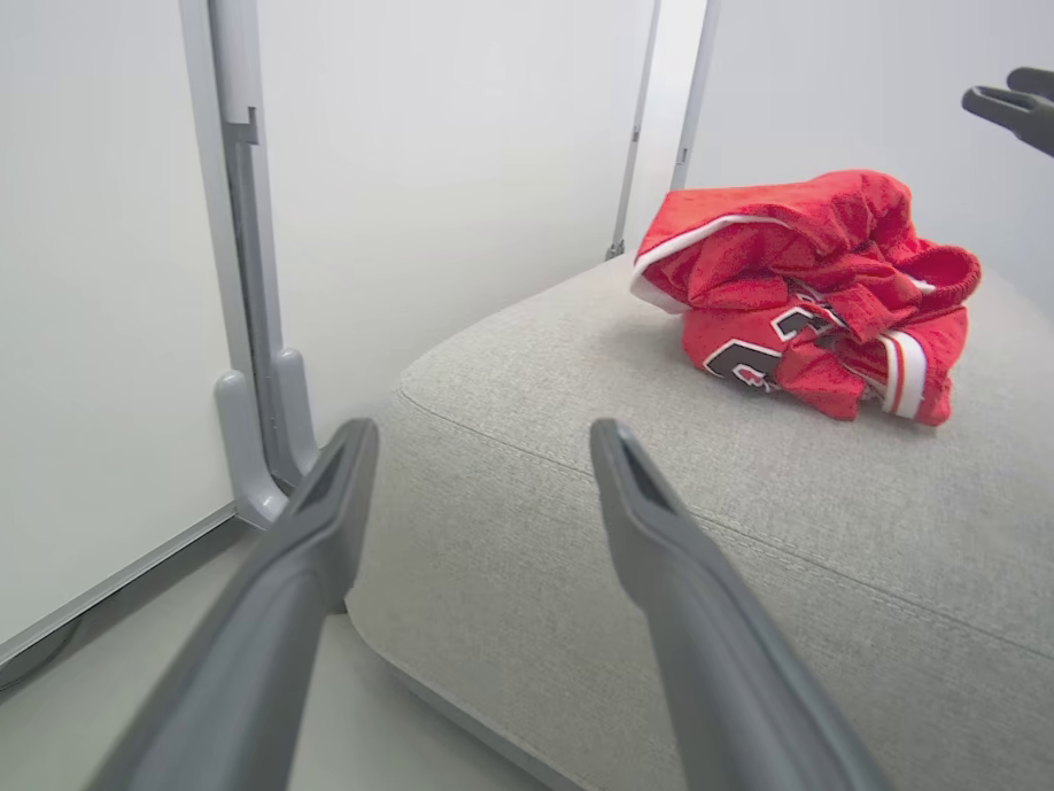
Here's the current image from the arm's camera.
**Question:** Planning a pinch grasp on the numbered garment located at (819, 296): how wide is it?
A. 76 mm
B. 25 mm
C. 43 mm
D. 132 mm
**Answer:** D

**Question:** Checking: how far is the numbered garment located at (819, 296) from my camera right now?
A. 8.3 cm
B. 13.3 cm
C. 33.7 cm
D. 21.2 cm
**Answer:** C

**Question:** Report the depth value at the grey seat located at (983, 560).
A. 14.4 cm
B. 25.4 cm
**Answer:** B

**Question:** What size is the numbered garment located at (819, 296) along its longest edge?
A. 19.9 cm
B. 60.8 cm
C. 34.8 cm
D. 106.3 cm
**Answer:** A

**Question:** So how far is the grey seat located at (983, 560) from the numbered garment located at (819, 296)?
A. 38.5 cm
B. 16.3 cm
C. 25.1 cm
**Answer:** B

